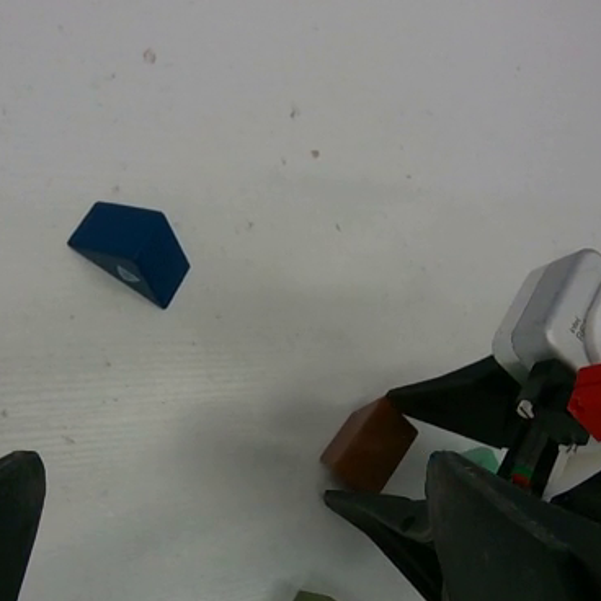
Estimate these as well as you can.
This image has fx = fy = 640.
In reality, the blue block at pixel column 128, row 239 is 0.04 meters wide.
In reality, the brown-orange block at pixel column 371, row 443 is 0.04 meters wide.
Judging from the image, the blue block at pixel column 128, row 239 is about 0.05 meters long.
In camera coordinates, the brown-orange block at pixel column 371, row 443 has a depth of 0.34 meters.
